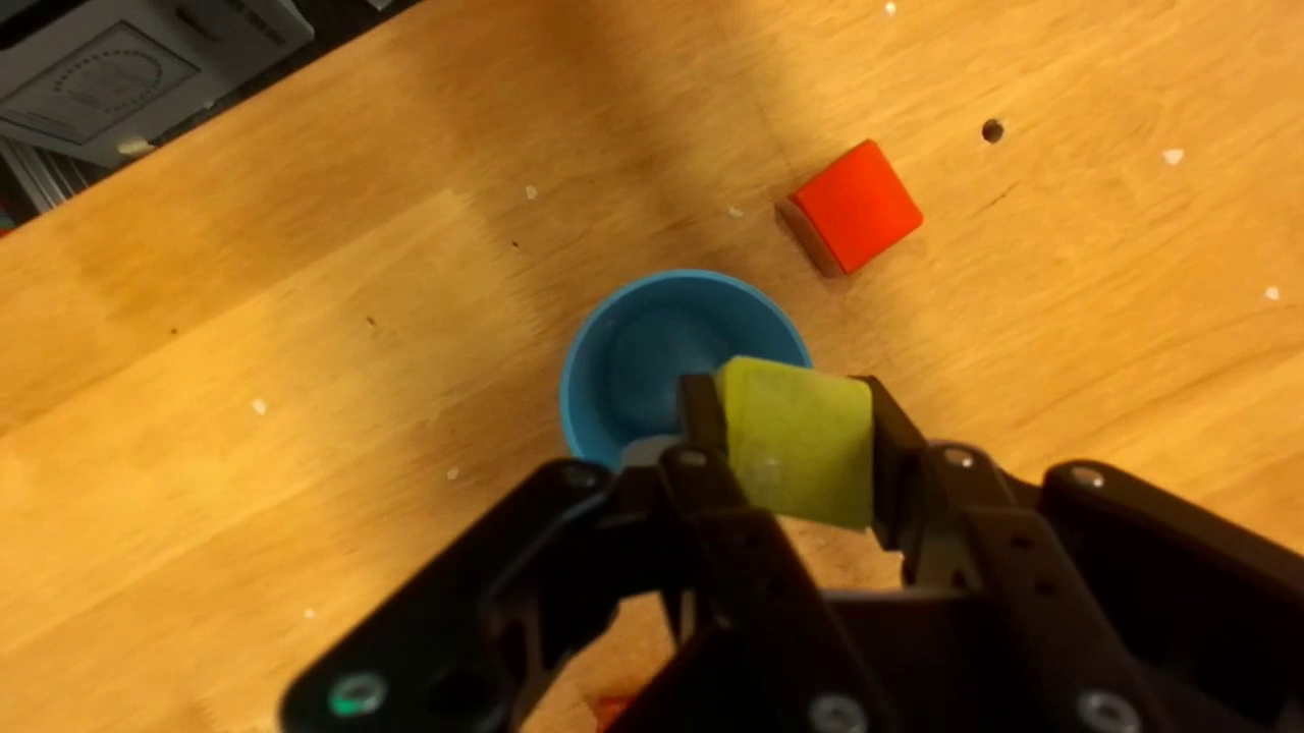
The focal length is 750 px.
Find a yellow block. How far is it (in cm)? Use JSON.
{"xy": [805, 462], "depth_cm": 14.8}
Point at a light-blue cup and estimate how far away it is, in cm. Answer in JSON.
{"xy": [627, 372], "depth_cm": 30.9}
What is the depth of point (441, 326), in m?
0.33
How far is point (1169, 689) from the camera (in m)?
0.08
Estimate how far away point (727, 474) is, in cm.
12.2
